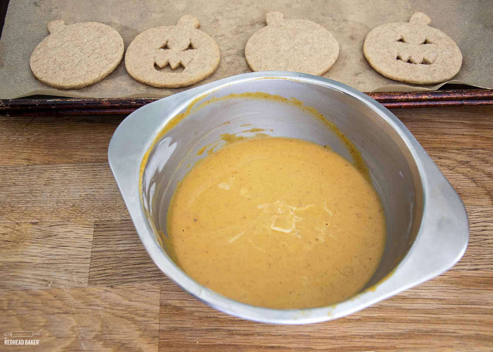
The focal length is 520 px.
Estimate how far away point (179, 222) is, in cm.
35.6
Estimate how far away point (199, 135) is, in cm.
37.5
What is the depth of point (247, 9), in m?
0.504
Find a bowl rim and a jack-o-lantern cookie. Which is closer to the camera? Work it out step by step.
Bowl rim: at (389, 286), depth ≈ 27.6 cm
Jack-o-lantern cookie: at (413, 52), depth ≈ 45.9 cm
Comparison: 27.6 < 45.9
Answer: bowl rim
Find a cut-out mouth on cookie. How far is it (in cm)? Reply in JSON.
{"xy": [417, 58], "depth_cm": 45.5}
